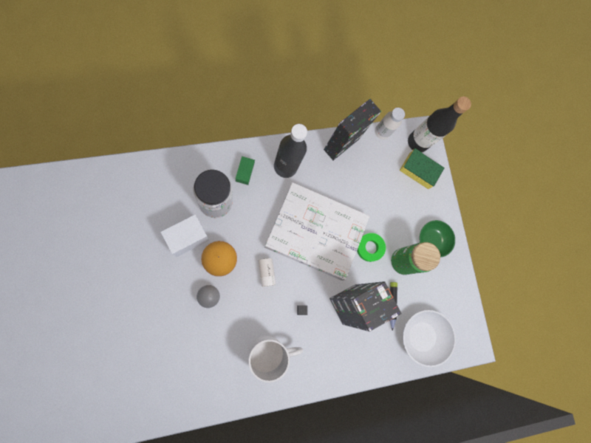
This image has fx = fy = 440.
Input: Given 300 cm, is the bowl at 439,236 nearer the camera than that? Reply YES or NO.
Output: YES
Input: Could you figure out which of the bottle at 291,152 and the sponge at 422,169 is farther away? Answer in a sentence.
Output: The sponge is the more distant one.
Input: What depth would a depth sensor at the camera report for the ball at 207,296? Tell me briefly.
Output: About 94.8 cm from the camera.
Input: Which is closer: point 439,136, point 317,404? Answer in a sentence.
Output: The closer one is point 439,136.
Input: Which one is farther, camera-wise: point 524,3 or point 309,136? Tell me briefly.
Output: Point 524,3.
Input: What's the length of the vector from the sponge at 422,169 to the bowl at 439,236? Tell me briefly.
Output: About 17.3 cm apart.
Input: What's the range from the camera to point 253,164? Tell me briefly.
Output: Close to 103.5 cm.
